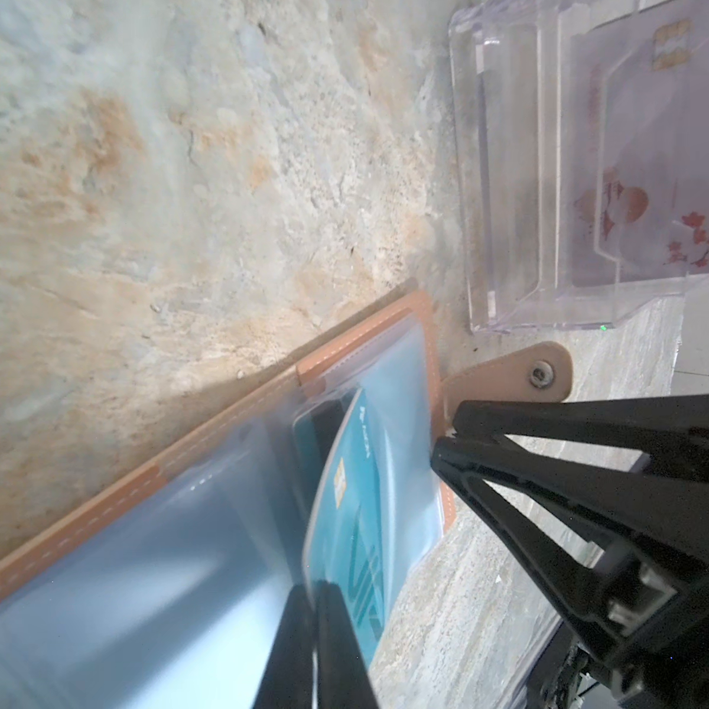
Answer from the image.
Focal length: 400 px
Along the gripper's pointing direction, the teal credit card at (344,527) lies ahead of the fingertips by 1.7 cm.
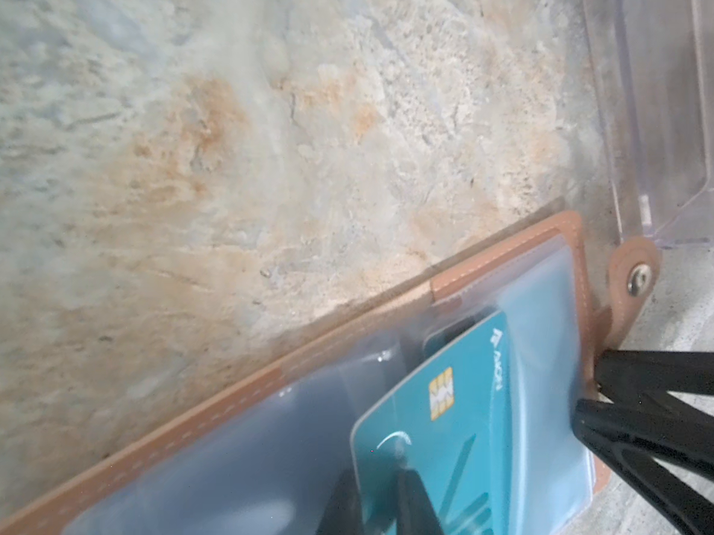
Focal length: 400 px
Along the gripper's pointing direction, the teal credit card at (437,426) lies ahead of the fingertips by 1.3 cm.
